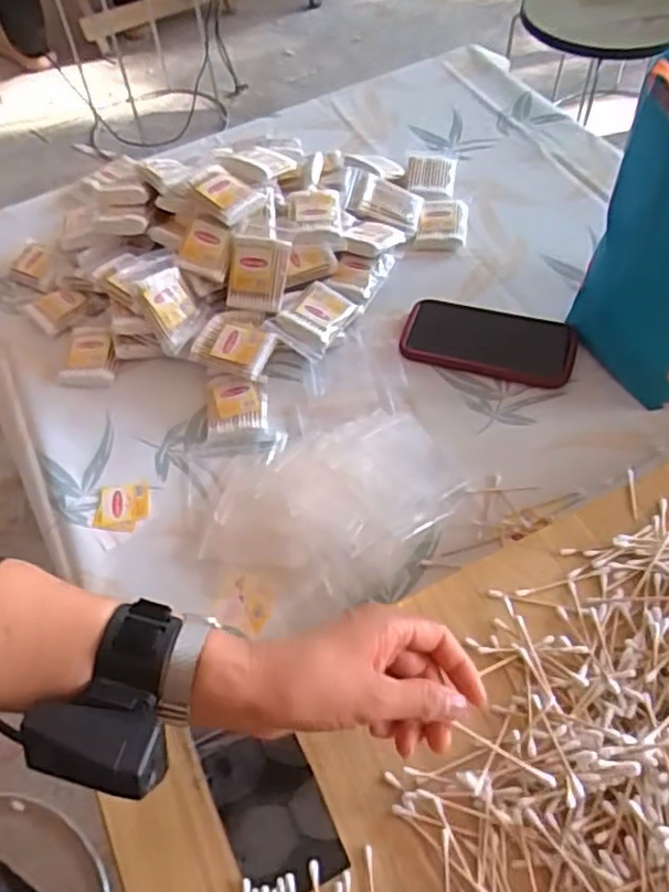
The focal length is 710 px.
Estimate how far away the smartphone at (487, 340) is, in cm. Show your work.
Edge pixels: (402, 329), (574, 361)
Real size across the view: about 17.9 cm
Size in pixels = sqrt((574 - 402)^2 + (361 - 329)^2) = 175 px
Depth = focal length * real size / size in pixels = 710 * 17.9 / 175 = 72.6 cm
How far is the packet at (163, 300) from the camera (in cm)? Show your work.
Edge pixels: (139, 279), (179, 355)
Real size across the view: about 8.6 cm
Size in pixels = sqrt((179 - 139)^2 + (355 - 279)^2) = 86 px
Depth = focal length * real size / size in pixels = 710 * 8.6 / 86 = 71.0 cm
